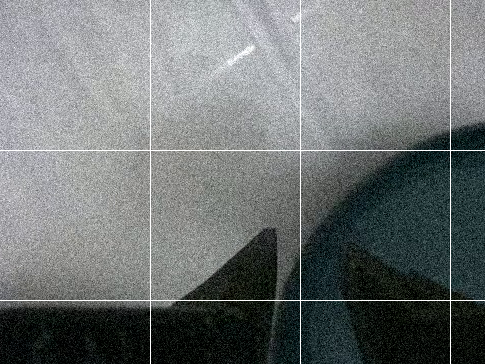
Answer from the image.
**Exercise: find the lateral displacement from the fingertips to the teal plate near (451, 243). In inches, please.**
Roughly 3.1 in right for the teal plate near (451, 243).

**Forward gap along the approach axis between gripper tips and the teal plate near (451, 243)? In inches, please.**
1.7 in from the fingertips.

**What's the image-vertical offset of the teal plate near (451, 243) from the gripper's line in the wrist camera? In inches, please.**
Should be 1.1 in down.

